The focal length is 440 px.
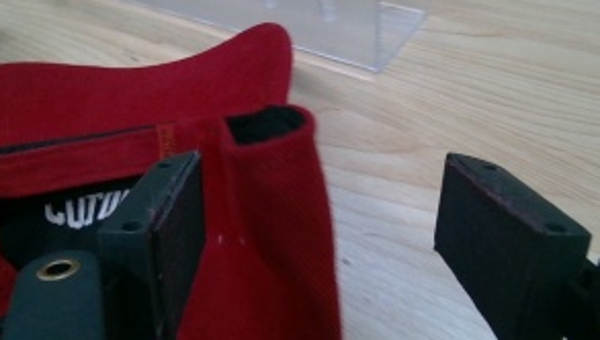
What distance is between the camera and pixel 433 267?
6.50 inches

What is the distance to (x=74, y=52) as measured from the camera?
0.291 m

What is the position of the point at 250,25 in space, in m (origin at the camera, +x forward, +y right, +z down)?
(0.270, -0.030, -0.089)

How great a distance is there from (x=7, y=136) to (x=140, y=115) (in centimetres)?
6.3

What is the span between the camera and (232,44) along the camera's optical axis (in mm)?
236

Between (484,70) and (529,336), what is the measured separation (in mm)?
186

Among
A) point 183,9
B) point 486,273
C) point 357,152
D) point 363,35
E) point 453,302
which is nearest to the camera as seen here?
point 486,273

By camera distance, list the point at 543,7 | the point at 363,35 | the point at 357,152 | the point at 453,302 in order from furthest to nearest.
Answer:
the point at 543,7 > the point at 363,35 > the point at 357,152 > the point at 453,302

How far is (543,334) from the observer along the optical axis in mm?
75

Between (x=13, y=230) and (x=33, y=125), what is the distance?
62 mm

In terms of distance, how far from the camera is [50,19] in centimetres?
32.6

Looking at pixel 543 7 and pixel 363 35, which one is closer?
pixel 363 35

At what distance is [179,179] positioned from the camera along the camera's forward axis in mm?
86

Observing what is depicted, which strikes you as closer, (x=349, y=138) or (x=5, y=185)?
(x=5, y=185)

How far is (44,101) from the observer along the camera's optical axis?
22.0 centimetres

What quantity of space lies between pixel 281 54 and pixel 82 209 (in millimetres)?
116

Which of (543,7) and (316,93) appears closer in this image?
(316,93)

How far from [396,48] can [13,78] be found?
0.204m

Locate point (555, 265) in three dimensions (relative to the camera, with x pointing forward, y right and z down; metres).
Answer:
(0.071, 0.040, 0.015)

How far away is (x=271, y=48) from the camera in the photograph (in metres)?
0.222

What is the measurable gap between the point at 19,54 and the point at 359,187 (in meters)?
0.261

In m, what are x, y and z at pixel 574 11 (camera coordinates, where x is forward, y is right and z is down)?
(0.259, 0.158, -0.092)

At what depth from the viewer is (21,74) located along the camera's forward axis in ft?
0.720
